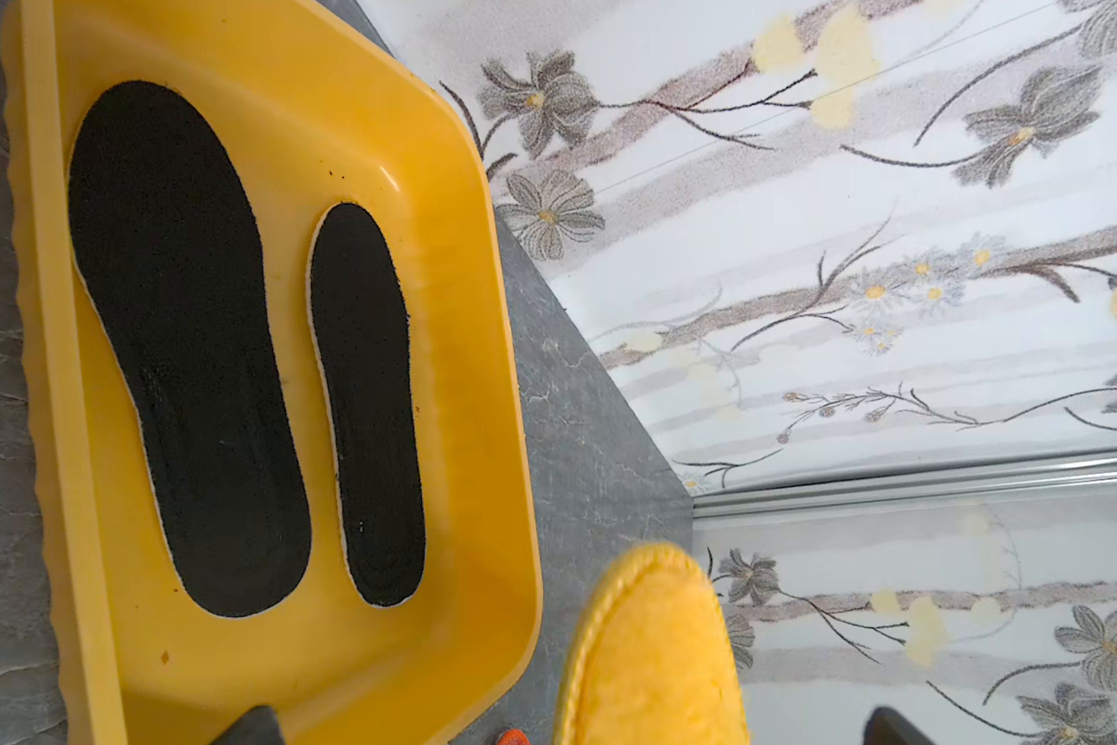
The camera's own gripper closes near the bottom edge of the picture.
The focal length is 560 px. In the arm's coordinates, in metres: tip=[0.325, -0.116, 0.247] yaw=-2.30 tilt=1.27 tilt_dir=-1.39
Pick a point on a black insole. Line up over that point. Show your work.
Black insole: at (158, 208)
Spot straight below the gripper: (67, 708)
Gap right in the picture ≈ -0.001 m
Gap up in the picture ≈ 0.192 m
Picture right, in the arm's axes = (cos(yaw), sin(yaw)) = (cos(-2.30), sin(-2.30)) = (-0.666, -0.746)
Picture up, in the arm's axes = (-sin(yaw), cos(yaw)) = (0.746, -0.666)
Move = gap right · picture right + gap up · picture up = -0.001 · (-0.666, -0.746) + 0.192 · (0.746, -0.666) = (0.144, -0.127) m
Goal = tip + move = (0.325, -0.116) + (0.144, -0.127) = (0.469, -0.243) m
Length of the move = √(0.144² + (-0.127)²) = 0.192 m
Lined up already (within 0.02 m)? 0.192 ≥ 0.02, so no
